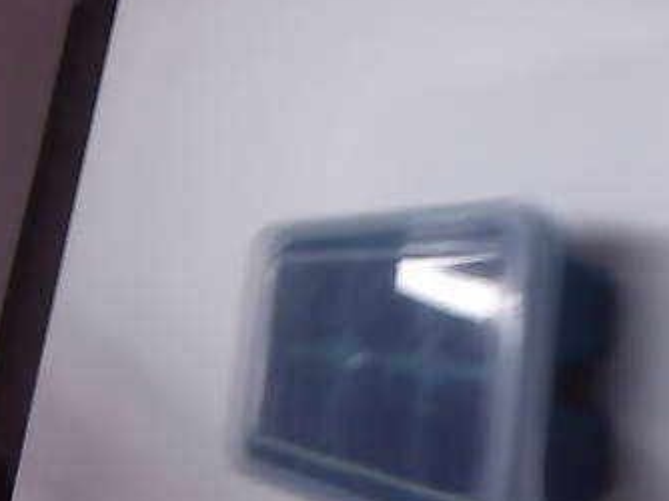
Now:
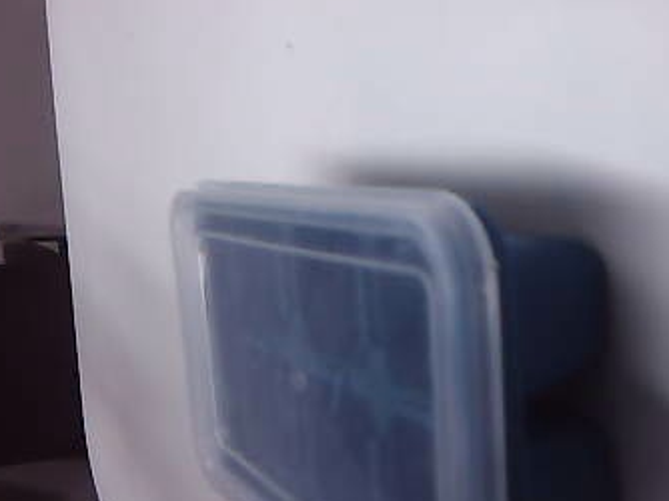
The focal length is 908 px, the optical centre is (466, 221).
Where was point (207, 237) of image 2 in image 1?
[286, 260]
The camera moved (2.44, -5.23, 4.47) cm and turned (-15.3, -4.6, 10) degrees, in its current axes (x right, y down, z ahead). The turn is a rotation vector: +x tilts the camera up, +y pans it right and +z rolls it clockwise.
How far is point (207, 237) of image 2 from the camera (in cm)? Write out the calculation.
In image 1: (286, 260)
Lens distortion: small
Without the rotation = (286, 260) rotated by (15.3, 4.6, -10) degrees = (346, 41)
Shift in y = 41 - 237 = -196 px
Pixels from centre = 41 - 221 = -180 px
Depth = (focal length * move down - pixels from centre * move ahead) / shift = (908 * (-5.23) - (-180) * 4.47) / (-196) = (-4748.84 - (-804.6)) / (-196) = -3944.24 / (-196) = 20.1 cm
